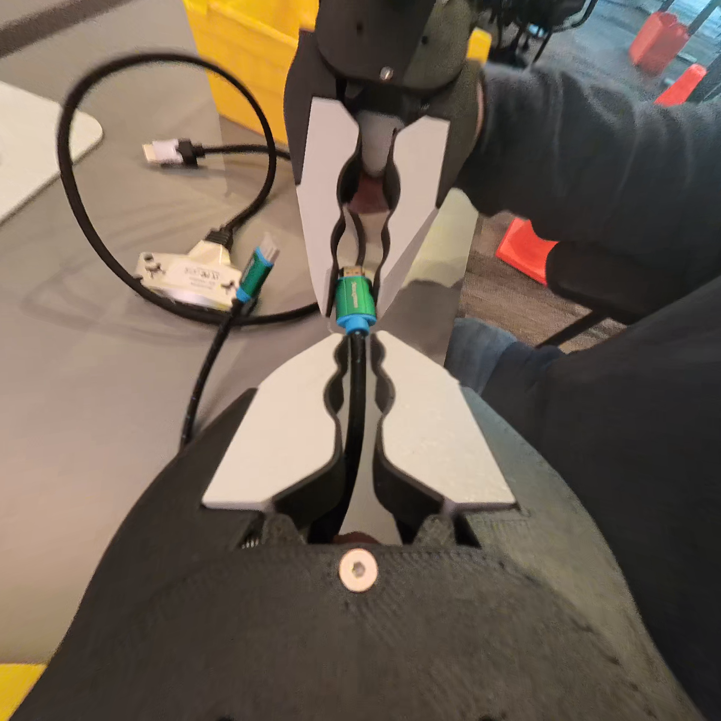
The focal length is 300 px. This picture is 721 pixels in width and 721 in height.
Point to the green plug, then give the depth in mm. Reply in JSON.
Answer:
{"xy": [354, 297], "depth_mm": 146}

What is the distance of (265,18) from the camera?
383 millimetres

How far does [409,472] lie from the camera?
0.068 meters

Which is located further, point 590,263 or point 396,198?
point 590,263

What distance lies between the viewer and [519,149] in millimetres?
225

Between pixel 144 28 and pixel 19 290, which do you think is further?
pixel 144 28

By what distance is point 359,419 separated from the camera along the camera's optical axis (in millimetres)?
125

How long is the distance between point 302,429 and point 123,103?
48.7 centimetres

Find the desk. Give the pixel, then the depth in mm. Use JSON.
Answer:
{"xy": [97, 390], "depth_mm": 222}

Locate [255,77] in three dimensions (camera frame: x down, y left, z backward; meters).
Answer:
(-0.296, 0.109, -0.315)

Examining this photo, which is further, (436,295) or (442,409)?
(436,295)

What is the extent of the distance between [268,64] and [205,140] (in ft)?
0.358

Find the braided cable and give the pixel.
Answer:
(356, 398)

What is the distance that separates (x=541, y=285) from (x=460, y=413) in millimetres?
1594

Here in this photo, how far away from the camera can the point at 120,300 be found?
25.3 cm

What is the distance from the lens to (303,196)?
14.8cm

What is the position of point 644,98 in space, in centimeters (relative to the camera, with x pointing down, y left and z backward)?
(-228.2, -247.5, -263.6)

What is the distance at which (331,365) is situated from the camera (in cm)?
10.4

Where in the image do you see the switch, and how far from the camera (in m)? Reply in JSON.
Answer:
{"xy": [187, 279], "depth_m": 0.250}

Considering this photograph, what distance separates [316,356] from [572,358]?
0.764 feet

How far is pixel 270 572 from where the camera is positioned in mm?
49
